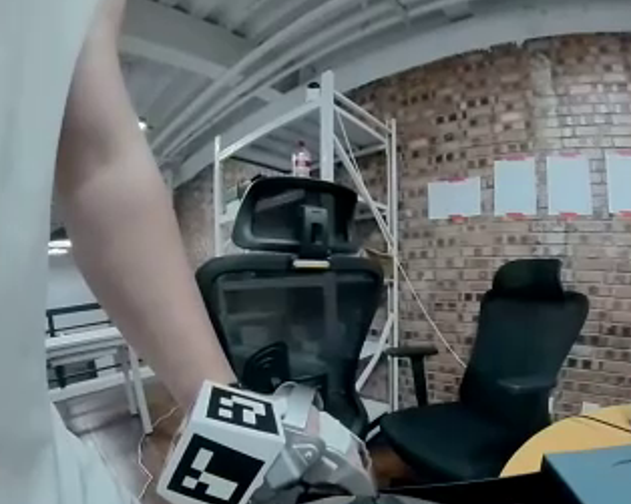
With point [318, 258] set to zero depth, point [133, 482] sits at 0.6 metres.
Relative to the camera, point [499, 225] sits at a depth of 1.4 metres.
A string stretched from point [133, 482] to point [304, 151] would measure 2.0 metres.
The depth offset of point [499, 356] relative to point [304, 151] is -0.7 metres.
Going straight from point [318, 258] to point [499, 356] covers 0.8 metres.
